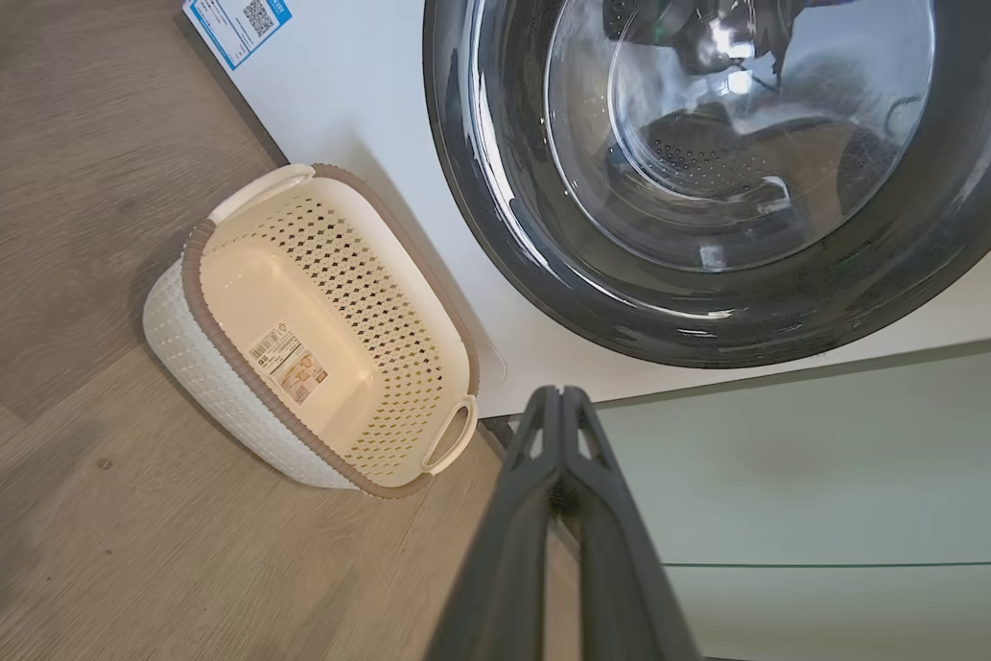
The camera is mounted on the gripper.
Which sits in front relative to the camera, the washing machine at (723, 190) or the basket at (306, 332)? The washing machine, it seems.
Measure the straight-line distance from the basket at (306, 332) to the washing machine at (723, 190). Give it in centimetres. About 46.3 cm, straight-line.
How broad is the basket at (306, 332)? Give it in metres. It measures about 0.294 m.
